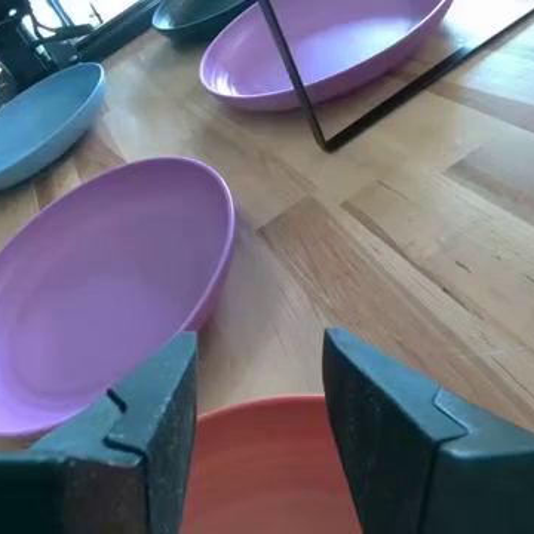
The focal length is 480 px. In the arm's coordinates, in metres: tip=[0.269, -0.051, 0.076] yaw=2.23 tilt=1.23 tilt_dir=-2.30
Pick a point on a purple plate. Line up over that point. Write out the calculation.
Purple plate: pixel (103, 281)
Spot straight below the gripper: (365, 496)
Gap right in the picture ≈ -0.132 m
Gap up in the picture ≈ 0.154 m
Picture right, in the arm's axes = (cos(yaw), sin(yaw)) = (cos(2.23), sin(2.23)) = (-0.612, 0.790)
Picture up, in the arm's axes = (-sin(yaw), cos(yaw)) = (-0.790, -0.612)
Move = gap right * picture right + gap up * picture up = -0.132 * (-0.612, 0.790) + 0.154 * (-0.790, -0.612) = (-0.041, -0.199) m
Target = tip + move = (0.269, -0.051) + (-0.041, -0.199) = (0.228, -0.250) m
Distance to move = sqrt((-0.041)^2 + (-0.199)^2) = 0.203 m
Already lined up (within 0.02 m)? 0.203 >= 0.02, so no
